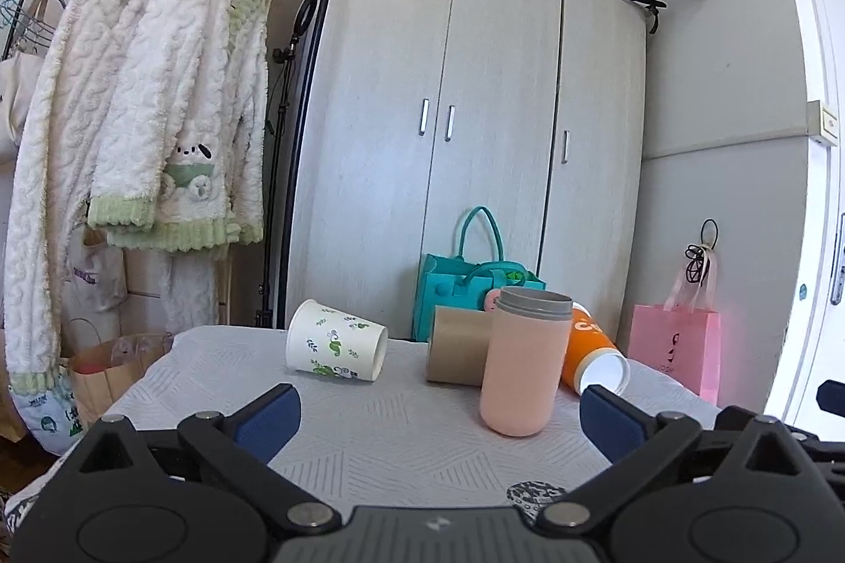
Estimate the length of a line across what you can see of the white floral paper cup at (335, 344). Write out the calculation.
Actual span ~ 5.9 cm
Edges: (329, 376), (343, 312)
Span in pixels = sqrt((343 - 329)**2 + (376 - 312)**2) = 66 px
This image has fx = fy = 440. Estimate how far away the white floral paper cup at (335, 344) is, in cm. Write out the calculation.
Depth = focal length * actual span / span in pixels = 440 * 5.9 / 66 = 39.3 cm
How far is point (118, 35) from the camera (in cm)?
61.3
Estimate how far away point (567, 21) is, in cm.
111.6
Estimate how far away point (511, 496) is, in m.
0.242
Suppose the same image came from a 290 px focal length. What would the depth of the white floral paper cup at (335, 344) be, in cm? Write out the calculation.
Depth = focal length * actual span / span in pixels = 290 * 5.9 / 66 = 25.9 cm
